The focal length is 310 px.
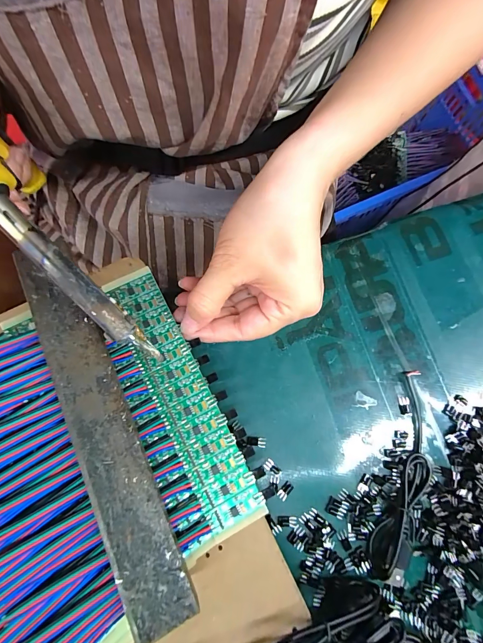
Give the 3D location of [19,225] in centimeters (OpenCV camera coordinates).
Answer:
(-10.3, -4.4, 14.0)

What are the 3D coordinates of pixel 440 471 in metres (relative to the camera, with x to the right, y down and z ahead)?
(0.133, 0.101, 0.213)

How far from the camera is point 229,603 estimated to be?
0.551 feet

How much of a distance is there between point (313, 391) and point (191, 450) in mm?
95

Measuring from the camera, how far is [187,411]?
184 mm

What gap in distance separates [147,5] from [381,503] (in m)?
0.31

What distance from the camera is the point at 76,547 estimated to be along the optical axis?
0.499 ft

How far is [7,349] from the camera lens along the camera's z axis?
0.584 ft

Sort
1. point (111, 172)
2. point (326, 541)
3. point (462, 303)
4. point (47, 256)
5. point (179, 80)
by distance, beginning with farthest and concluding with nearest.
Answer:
point (111, 172) → point (462, 303) → point (326, 541) → point (179, 80) → point (47, 256)

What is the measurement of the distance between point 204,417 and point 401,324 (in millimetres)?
158

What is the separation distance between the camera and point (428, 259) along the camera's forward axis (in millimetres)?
243

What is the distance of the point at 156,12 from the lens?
14.7 centimetres

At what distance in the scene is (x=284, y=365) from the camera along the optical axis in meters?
0.23

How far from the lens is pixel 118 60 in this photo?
164 millimetres

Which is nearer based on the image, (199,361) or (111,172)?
(199,361)

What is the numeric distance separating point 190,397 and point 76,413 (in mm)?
62

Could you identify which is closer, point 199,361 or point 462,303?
point 199,361

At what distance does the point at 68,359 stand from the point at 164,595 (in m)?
0.12

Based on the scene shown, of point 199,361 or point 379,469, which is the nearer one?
point 199,361

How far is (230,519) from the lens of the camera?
0.17 metres

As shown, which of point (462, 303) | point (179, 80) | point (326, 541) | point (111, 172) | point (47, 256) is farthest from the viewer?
point (111, 172)

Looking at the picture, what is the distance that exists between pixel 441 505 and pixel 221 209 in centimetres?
27.1

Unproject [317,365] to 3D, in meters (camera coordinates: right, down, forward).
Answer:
(0.054, 0.032, 0.227)
